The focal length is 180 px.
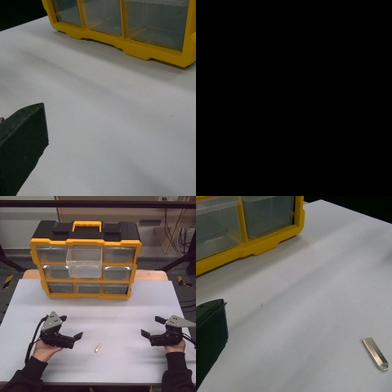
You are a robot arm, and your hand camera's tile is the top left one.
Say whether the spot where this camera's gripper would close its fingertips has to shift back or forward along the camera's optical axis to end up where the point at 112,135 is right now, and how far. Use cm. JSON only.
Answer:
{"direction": "forward", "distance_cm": 7.7}

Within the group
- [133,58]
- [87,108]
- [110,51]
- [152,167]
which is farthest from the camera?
[110,51]

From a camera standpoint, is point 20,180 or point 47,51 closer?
point 20,180

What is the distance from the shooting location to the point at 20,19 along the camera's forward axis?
91.8 cm

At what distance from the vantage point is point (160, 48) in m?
0.27

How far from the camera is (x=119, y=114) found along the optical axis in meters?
0.21

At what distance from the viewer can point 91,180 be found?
6.07 inches

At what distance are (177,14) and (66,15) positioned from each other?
0.29m

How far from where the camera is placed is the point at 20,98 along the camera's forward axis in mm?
275

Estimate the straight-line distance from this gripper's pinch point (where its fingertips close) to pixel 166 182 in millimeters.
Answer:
78

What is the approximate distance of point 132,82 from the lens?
255 millimetres

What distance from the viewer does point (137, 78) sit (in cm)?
26.2

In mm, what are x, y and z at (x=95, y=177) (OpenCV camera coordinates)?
(-2, 70, 156)

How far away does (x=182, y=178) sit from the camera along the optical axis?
14.0 centimetres

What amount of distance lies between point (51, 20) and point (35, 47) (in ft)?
0.34

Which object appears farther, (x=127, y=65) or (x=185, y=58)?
(x=127, y=65)

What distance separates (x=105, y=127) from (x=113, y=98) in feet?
0.16

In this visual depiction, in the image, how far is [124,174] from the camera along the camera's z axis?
0.501 feet

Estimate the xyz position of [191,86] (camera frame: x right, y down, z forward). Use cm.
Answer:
(12.5, -1.5, 22.6)

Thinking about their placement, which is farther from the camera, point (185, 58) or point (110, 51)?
point (110, 51)

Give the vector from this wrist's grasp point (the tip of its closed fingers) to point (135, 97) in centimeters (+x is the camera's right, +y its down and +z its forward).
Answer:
(3.1, -0.7, 11.8)

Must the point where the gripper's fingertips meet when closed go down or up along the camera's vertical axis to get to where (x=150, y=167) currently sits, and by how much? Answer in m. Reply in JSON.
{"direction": "down", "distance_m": 0.055}

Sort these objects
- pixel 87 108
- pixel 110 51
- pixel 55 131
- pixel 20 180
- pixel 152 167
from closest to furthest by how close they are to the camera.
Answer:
1. pixel 20 180
2. pixel 152 167
3. pixel 55 131
4. pixel 87 108
5. pixel 110 51

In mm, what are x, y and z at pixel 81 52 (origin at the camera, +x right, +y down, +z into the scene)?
(-33, -92, 365)

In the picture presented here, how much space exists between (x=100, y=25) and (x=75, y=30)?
0.266 ft

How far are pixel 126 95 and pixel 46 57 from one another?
211 mm
